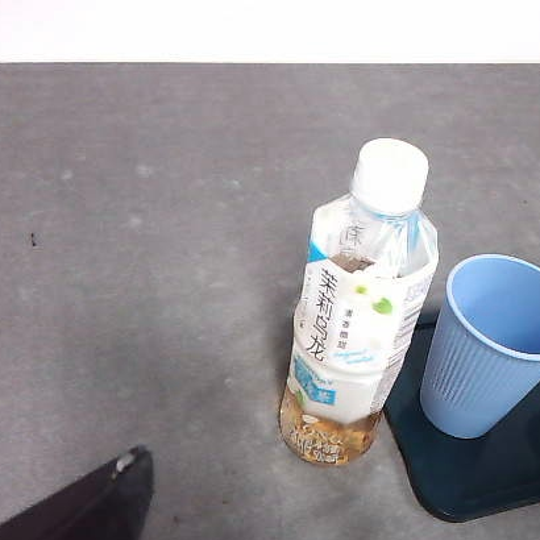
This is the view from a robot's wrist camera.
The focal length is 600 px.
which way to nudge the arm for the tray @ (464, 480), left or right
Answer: Right.
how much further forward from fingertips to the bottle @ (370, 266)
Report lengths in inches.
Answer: 5.8 inches.
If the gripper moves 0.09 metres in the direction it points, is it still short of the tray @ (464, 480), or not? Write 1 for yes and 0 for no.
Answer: 1
